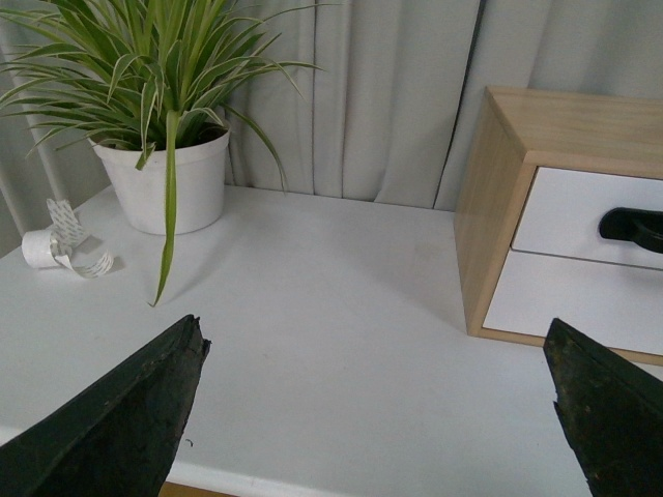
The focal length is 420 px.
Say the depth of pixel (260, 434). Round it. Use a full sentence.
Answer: From where the picture was taken, pixel (260, 434) is about 0.34 metres away.
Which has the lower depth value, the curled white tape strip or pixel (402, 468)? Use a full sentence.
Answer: Between the curled white tape strip and pixel (402, 468), the one more in the foreground is pixel (402, 468).
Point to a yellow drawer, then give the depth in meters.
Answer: I can't find the yellow drawer in this picture.
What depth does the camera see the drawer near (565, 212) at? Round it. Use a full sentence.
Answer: Looking through the camera, the drawer near (565, 212) is about 0.35 metres away.
